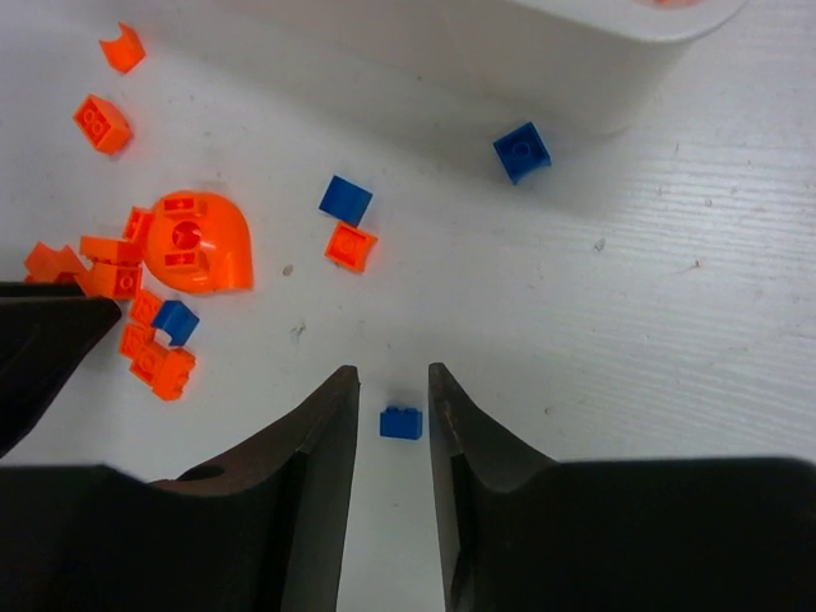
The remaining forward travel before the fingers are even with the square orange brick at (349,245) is 2.8 inches.
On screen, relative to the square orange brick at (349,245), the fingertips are lower.
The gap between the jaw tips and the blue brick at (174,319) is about 5.4 inches.
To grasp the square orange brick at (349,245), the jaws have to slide left.
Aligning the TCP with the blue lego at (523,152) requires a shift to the right.
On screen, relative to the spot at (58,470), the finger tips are higher.
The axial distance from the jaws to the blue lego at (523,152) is 3.2 inches.
